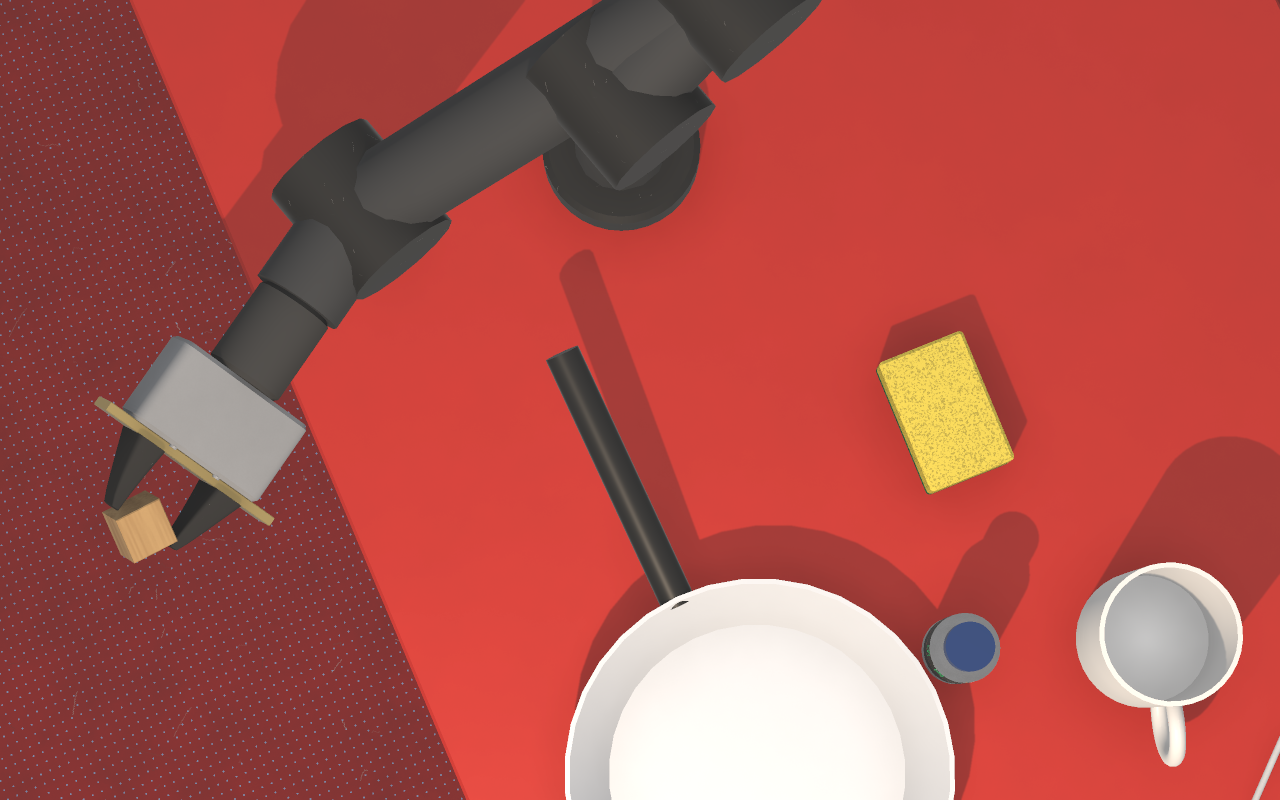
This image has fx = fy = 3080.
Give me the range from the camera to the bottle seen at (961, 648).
I'd say 1.85 meters.
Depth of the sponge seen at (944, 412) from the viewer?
1.93 meters.
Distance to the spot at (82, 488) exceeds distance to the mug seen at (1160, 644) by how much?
0.70 meters.
